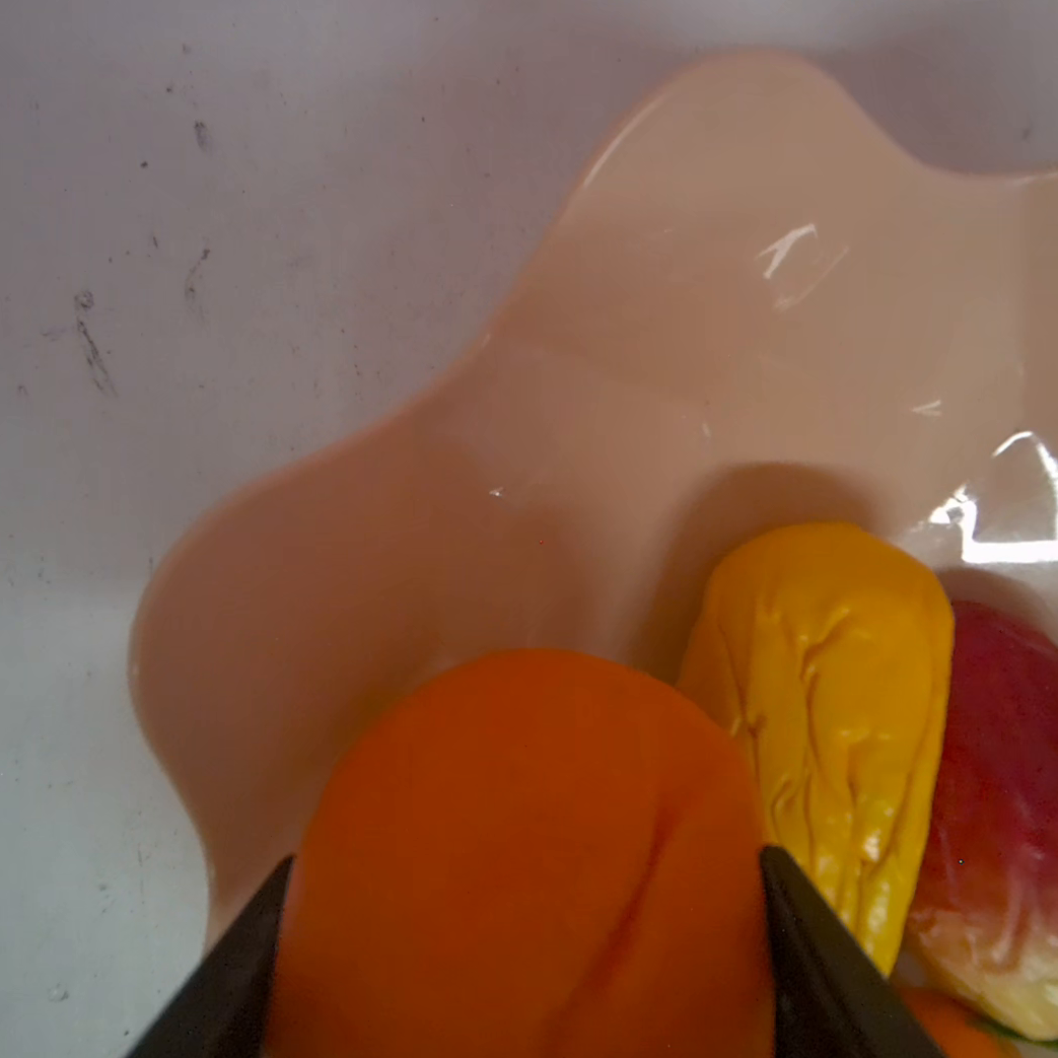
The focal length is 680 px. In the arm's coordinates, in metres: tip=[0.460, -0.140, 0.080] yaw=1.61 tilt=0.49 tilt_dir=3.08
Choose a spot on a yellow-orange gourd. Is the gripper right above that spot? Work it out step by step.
Yellow-orange gourd: at (818, 653)
Going straight down, the gripper lands at: (509, 909)
Error right in the image ≈ 0.056 m
Error up in the image ≈ 0.029 m
Image right, in the arm's axes = (cos(yaw), sin(yaw)) = (cos(1.61), sin(1.61)) = (-0.039, 0.999)
Image up, in the arm's axes = (-sin(yaw), cos(yaw)) = (-0.999, -0.039)
Move = error right * image right + error up * image up = 0.056 * (-0.039, 0.999) + 0.029 * (-0.999, -0.039) = (-0.031, 0.055) m
Target = tip + move = (0.460, -0.140) + (-0.031, 0.055) = (0.429, -0.085) m
Length of the move = sqrt((-0.031)^2 + 0.055^2) = 0.063 m
Lined up (within 0.02 m)? 0.063 >= 0.02, so no
